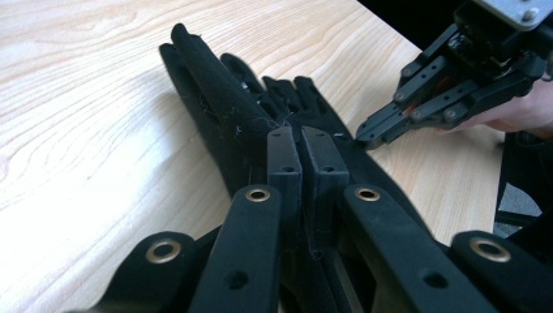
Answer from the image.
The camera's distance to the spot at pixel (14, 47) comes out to 18 cm.
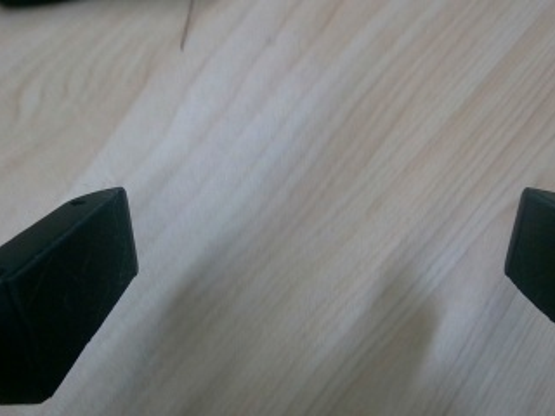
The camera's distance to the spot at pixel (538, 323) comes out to 11 cm.
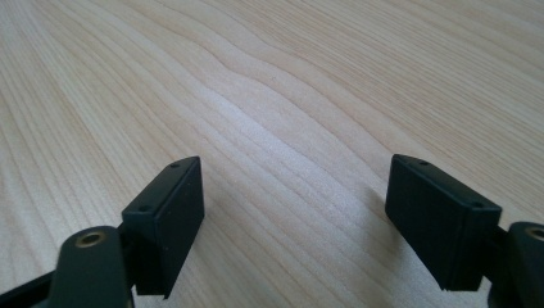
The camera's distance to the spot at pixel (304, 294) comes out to 9 cm.
